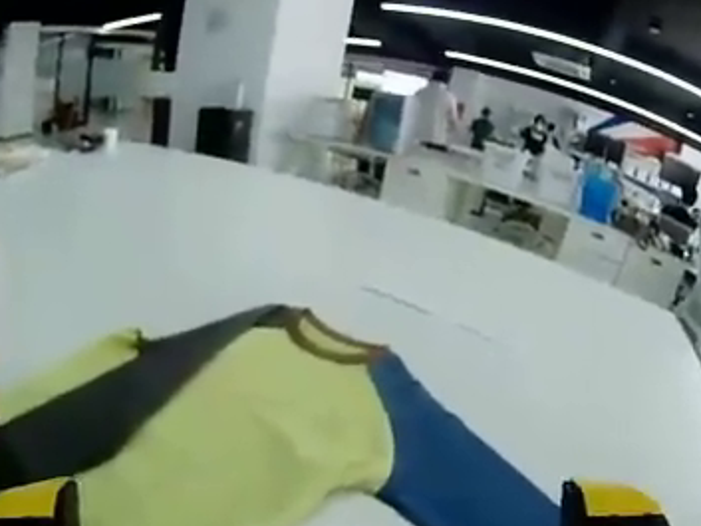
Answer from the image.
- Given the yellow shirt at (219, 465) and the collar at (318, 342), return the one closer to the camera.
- The yellow shirt.
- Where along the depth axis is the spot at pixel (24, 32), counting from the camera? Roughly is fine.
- 4.6 metres.
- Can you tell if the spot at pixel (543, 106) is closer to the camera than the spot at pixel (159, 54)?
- No.
